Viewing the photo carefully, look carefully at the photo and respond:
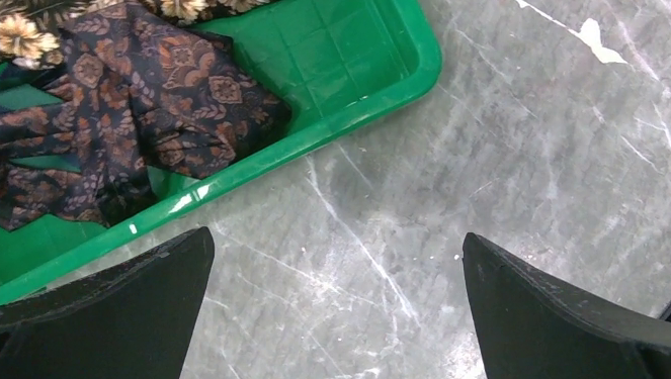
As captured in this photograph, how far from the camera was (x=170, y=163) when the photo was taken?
0.301m

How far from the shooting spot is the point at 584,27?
24.7 cm

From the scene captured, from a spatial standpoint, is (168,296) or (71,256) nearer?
(168,296)

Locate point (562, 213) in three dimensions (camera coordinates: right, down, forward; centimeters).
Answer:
(13.7, 1.5, 25.8)

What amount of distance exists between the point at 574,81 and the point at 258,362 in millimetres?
273

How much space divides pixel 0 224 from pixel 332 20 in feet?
0.920

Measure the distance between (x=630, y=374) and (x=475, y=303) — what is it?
2.95 inches

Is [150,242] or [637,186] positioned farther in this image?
[150,242]

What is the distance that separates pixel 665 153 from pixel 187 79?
0.912 ft

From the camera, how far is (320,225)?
0.288 meters

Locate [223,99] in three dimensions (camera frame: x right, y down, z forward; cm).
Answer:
(-6.3, -5.1, 25.0)

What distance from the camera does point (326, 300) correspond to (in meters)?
0.292

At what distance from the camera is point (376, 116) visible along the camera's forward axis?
0.709 feet

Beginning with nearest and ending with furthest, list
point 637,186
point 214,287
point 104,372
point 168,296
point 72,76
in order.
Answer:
point 104,372 < point 168,296 < point 637,186 < point 72,76 < point 214,287

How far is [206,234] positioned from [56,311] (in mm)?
71

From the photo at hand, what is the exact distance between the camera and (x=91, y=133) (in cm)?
27.2

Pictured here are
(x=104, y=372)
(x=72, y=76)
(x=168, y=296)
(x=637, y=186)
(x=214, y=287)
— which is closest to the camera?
(x=104, y=372)

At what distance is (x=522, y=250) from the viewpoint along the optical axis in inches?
10.40

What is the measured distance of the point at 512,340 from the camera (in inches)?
3.97

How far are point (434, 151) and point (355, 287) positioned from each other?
0.102 m

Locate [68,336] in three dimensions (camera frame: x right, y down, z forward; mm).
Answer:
(-46, 25, 77)

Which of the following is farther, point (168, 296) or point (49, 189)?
point (49, 189)

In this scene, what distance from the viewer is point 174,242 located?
0.127 metres
